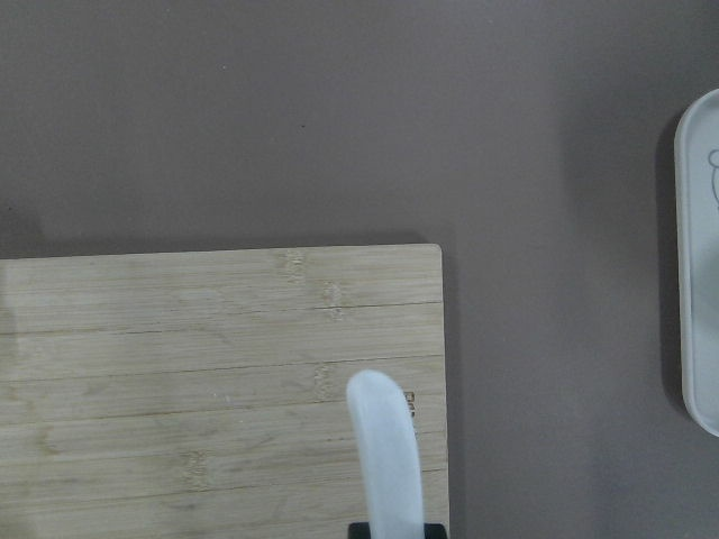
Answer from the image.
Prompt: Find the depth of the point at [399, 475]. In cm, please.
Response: 15.0 cm.

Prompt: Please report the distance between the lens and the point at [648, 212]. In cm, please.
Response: 32.7 cm.

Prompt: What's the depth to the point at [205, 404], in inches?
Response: 11.2 in.

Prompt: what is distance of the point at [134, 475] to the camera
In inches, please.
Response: 11.1 in.

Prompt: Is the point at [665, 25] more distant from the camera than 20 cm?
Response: Yes.

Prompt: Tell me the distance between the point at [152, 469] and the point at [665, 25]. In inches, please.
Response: 15.8 in.

